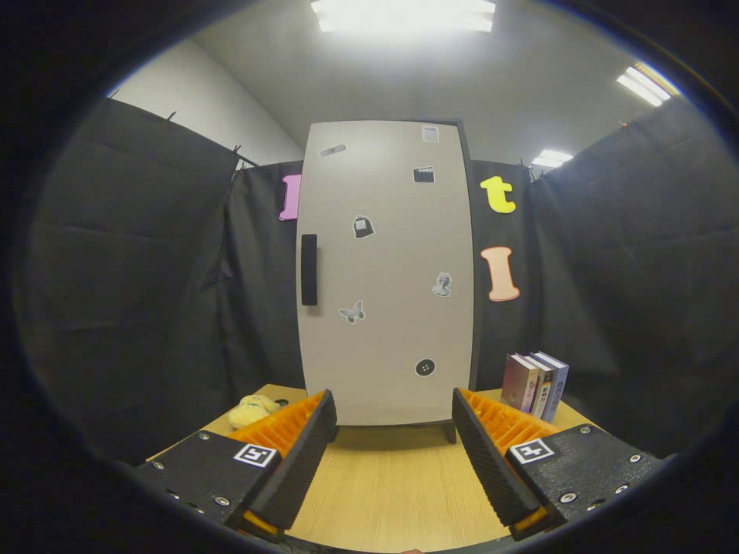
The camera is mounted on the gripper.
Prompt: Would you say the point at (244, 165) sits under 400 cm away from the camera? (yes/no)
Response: Yes.

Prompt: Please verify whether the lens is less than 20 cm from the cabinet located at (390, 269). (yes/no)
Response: No.

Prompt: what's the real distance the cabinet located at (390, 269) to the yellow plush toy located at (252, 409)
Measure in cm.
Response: Approx. 58.2 cm.

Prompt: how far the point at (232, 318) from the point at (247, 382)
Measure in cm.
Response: Approx. 35.0 cm.

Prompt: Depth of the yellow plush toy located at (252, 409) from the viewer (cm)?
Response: Approx. 55.3 cm.

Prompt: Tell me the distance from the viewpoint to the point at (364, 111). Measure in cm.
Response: Approx. 200.2 cm.

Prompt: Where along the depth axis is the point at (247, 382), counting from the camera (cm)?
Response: Approx. 99.4 cm.

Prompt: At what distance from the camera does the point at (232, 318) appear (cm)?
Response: Approx. 104.8 cm.

